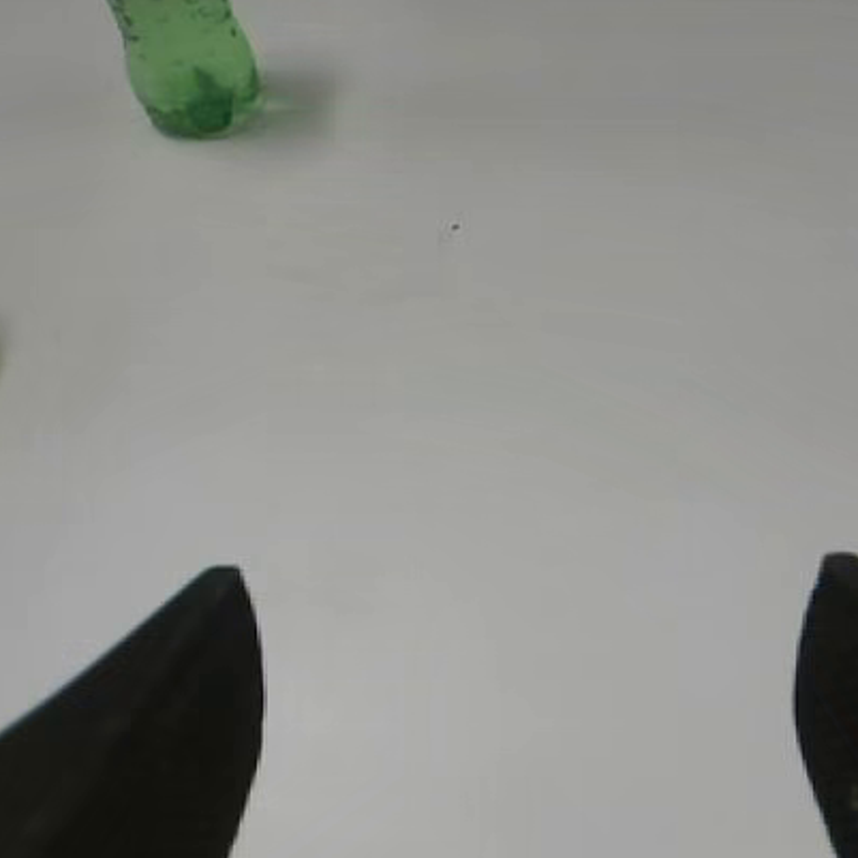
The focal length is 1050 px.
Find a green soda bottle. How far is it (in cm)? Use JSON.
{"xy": [191, 63], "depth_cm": 48.1}
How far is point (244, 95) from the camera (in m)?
0.509
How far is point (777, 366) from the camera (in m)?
0.419
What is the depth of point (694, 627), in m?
0.352
